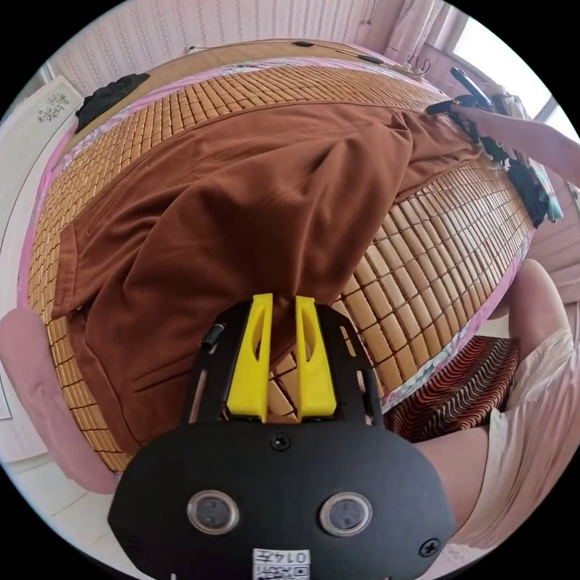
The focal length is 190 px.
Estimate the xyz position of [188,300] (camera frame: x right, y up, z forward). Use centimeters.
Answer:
(-10.6, -1.0, 17.9)

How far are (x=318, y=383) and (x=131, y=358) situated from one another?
0.219 meters

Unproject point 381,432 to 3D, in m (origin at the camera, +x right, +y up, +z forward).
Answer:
(0.031, -0.047, 0.046)

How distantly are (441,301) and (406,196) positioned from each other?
0.169m

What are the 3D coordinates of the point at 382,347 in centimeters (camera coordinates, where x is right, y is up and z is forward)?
(10.8, -6.6, 19.6)

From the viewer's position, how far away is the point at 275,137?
0.871ft

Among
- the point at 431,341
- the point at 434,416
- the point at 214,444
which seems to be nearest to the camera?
the point at 214,444

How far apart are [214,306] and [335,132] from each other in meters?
0.383

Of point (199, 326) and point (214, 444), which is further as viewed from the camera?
point (199, 326)

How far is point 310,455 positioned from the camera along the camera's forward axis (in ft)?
0.136

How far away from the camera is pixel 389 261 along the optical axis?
0.220m

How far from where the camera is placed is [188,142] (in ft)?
0.814

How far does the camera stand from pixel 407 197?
0.245 m

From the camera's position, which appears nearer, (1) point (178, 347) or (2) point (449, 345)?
(1) point (178, 347)

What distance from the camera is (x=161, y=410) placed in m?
0.154

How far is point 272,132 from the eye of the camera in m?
0.268

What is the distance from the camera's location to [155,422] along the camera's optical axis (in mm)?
150

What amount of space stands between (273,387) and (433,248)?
0.974 ft

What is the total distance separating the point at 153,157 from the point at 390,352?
49.3 centimetres

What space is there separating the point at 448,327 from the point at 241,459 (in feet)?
1.011

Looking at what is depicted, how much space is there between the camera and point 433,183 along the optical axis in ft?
0.876

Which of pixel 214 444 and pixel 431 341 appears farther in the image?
pixel 431 341

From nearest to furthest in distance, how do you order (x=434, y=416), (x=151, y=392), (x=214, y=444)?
(x=214, y=444)
(x=151, y=392)
(x=434, y=416)
